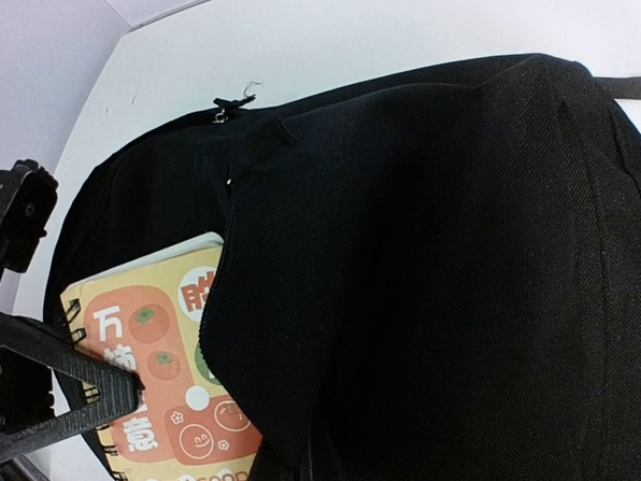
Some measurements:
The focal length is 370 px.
Q: Which sits in front relative to the camera, the point at (331, 73) or the point at (489, 292)?
A: The point at (489, 292)
Q: Give me the depth of the point at (77, 44). Roughly is fine.
A: Approximately 50 centimeters
Q: What's the depth of the point at (110, 132) in this frame? Roughly is fine.
A: Approximately 44 centimeters
Q: Give the depth of the point at (530, 353) relative to the camera. Roughly is fine.
A: Approximately 10 centimeters
Q: Range to the point at (598, 427)? Roughly is fine.
A: Approximately 9 centimeters
